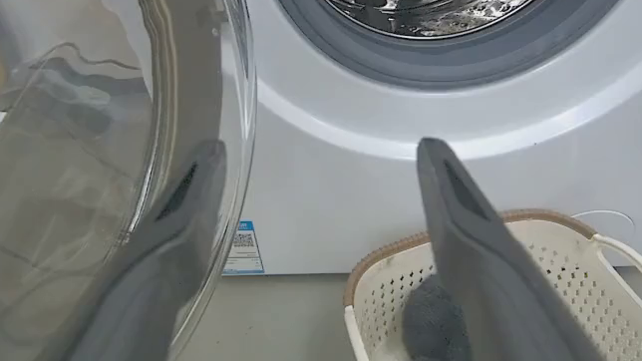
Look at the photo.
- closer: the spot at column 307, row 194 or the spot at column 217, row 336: spot at column 307, row 194
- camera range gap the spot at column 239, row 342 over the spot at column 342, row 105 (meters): 0.154
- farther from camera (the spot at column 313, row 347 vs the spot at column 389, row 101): spot at column 313, row 347
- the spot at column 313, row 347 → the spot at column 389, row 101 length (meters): 0.332
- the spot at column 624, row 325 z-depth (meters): 0.510
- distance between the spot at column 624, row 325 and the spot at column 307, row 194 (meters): 0.360
